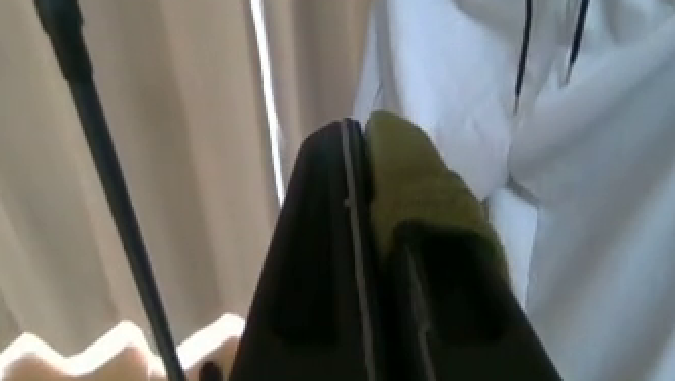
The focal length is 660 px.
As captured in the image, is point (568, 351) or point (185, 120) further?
point (185, 120)

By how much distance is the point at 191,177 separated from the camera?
0.980 metres

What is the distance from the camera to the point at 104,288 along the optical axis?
44.06 inches

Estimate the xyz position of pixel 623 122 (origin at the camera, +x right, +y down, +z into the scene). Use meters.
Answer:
(0.211, -0.051, 0.494)

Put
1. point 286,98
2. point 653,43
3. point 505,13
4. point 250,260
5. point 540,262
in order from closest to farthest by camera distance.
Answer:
point 653,43 → point 505,13 → point 540,262 → point 286,98 → point 250,260

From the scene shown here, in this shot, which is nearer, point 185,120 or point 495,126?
point 495,126

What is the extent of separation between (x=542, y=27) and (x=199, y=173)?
0.599 m

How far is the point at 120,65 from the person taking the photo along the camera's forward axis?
82.2 centimetres

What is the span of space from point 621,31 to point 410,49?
24.7 cm

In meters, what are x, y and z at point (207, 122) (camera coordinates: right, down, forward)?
(-0.179, -0.094, 0.900)

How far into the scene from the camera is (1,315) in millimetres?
1137

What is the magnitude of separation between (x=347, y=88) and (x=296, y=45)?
0.341 ft

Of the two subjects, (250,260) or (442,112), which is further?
(250,260)

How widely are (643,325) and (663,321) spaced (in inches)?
0.93

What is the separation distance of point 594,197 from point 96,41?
0.589m

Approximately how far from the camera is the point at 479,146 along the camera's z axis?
61.5 cm

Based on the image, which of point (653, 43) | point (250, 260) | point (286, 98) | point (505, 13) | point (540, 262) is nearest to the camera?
point (653, 43)

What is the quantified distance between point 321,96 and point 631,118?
456 mm

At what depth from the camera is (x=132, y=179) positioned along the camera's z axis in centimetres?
92.7

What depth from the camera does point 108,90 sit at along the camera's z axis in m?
0.833

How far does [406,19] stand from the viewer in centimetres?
65.5

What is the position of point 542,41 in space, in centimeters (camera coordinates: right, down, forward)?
(15.9, -11.6, 51.6)

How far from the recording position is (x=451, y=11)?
618mm
